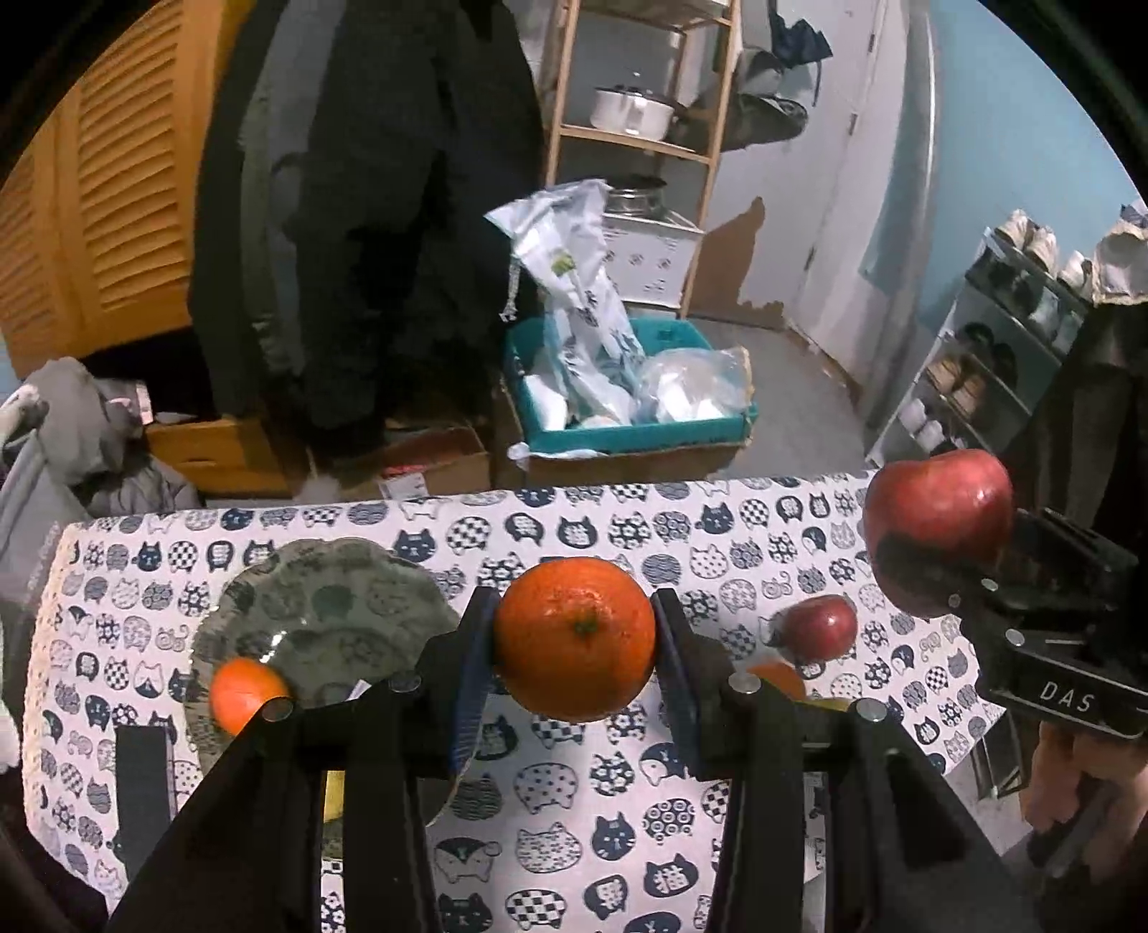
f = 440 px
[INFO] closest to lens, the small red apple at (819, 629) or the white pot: The small red apple
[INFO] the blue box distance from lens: 78 cm
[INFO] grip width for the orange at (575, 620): 4 cm
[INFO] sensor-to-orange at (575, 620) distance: 10 cm
